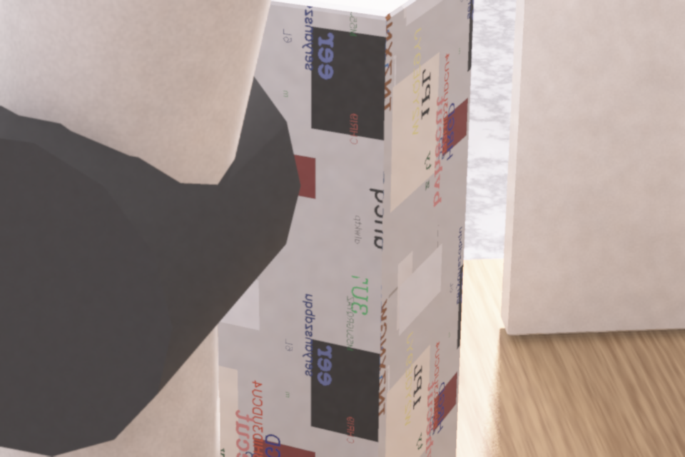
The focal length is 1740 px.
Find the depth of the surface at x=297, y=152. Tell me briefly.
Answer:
Around 44.2 cm.
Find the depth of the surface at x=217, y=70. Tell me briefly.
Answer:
Around 29.8 cm.
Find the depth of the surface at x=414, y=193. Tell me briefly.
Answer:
Around 45.7 cm.
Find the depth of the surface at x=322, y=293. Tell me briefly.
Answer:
Around 45.5 cm.
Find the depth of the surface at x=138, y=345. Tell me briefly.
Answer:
Around 29.7 cm.
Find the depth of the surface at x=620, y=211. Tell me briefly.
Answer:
Around 60.5 cm.
